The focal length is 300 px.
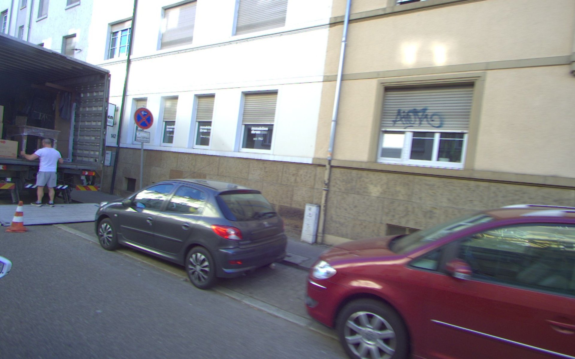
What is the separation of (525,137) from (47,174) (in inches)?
421

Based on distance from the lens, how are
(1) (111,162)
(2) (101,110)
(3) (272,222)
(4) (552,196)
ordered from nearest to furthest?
(3) (272,222) → (4) (552,196) → (2) (101,110) → (1) (111,162)

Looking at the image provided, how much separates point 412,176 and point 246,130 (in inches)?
206

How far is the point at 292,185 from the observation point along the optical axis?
25.7 ft

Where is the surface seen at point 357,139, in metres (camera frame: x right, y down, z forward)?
(1.63, -1.10, 7.04)

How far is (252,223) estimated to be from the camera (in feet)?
14.0

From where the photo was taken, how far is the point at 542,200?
5.24 meters

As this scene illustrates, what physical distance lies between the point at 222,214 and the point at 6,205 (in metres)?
8.28

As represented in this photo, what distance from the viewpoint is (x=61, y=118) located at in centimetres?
917

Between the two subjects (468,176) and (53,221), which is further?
(53,221)

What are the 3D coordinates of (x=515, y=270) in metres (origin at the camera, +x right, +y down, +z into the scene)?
(2.67, 0.94, 3.48)

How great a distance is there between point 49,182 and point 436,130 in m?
9.47

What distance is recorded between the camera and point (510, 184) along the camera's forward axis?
17.9 ft

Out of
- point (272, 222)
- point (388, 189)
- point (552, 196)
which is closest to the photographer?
point (272, 222)

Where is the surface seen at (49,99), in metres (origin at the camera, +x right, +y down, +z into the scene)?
(-8.37, -2.95, 10.33)

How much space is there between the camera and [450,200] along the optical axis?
19.5ft

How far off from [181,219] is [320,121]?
4.51 m

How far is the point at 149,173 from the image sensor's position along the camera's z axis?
10969 millimetres

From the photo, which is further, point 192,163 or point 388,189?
point 192,163

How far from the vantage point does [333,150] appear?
24.0 feet

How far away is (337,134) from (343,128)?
21 centimetres

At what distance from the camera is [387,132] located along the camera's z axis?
6887 mm

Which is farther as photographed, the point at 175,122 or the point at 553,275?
the point at 175,122
